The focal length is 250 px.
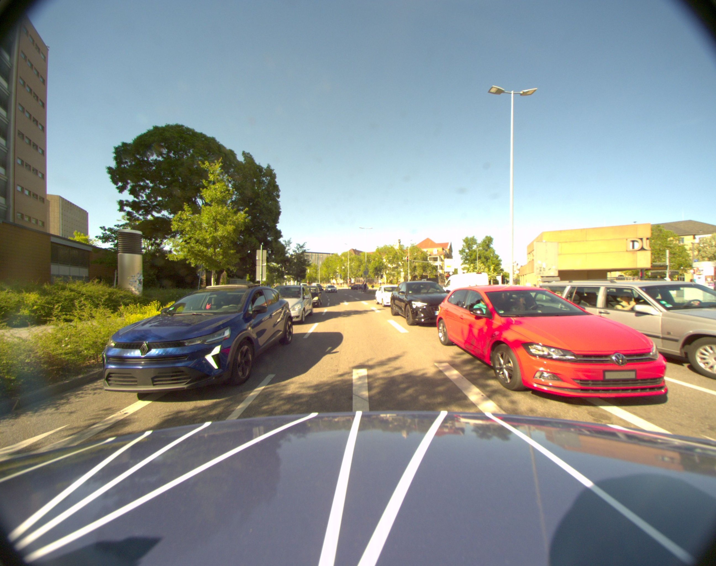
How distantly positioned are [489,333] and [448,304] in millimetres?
2183

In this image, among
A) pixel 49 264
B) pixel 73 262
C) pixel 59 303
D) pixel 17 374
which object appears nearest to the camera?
pixel 17 374

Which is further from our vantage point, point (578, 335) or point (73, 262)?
point (73, 262)

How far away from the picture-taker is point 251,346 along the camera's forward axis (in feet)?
14.4

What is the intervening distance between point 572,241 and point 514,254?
22.2 metres

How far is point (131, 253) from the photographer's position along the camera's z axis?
1303cm

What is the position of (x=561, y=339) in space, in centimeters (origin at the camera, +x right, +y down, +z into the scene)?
(261, 69, 326)

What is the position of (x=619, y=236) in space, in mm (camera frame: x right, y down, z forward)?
(28187, -5327, 27292)

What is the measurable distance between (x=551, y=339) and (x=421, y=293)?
7479mm

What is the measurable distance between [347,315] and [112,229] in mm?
15825

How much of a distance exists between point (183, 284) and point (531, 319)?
41.4 metres

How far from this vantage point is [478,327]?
4.19 meters

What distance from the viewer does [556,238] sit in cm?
2976

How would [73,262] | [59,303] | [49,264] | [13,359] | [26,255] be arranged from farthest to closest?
1. [73,262]
2. [49,264]
3. [26,255]
4. [59,303]
5. [13,359]

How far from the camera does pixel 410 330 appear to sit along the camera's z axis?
29.0ft

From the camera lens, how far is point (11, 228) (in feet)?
47.7

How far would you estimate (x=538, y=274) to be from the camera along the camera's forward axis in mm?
11666

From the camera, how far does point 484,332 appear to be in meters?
4.05

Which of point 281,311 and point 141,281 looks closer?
point 281,311

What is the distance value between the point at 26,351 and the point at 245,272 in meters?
32.1

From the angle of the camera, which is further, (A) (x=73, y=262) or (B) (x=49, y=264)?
(A) (x=73, y=262)

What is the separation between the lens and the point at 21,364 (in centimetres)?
377

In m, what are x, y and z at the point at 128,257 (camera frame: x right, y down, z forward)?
(-11.83, -1.47, 12.89)
